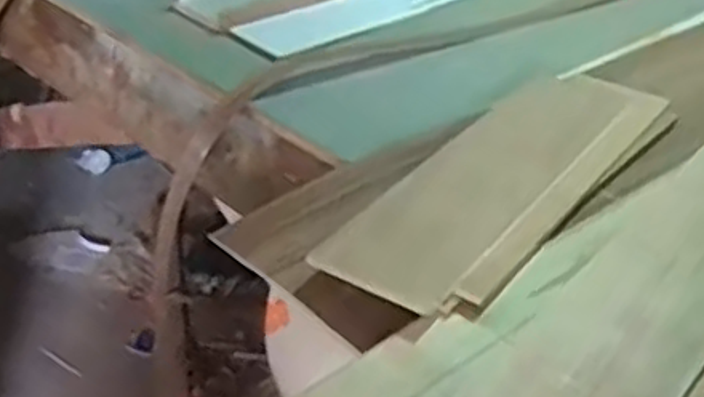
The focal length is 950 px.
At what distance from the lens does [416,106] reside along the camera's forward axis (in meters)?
2.123

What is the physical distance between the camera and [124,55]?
179.3 centimetres

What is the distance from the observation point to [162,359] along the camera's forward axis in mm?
2417

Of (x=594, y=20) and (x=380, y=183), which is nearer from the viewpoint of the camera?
(x=380, y=183)

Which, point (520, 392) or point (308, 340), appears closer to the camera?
point (520, 392)

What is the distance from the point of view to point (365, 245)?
1.255 m

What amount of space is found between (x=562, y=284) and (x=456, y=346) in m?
0.186

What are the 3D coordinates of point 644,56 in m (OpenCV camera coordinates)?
(0.567, -0.275, 1.953)

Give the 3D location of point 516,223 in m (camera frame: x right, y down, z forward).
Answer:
(0.218, 0.035, 1.309)

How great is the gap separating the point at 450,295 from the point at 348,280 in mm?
128

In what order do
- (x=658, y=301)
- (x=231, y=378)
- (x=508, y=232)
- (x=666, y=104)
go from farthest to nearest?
(x=231, y=378), (x=666, y=104), (x=508, y=232), (x=658, y=301)

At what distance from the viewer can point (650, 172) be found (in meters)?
1.588

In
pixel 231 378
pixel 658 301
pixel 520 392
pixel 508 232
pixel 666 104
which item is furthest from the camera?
pixel 231 378

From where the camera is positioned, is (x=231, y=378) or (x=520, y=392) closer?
(x=520, y=392)

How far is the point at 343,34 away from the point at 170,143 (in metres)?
0.423

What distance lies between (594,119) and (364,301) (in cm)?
61.9

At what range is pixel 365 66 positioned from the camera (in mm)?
1980

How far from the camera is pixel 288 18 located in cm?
191.6

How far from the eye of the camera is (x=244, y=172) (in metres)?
1.711

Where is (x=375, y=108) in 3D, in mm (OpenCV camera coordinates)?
(46, -194, 2084)

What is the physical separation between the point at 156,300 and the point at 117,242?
52.8 cm

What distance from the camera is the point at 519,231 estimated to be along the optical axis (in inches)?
51.20

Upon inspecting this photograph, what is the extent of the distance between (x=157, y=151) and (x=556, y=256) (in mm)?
1006
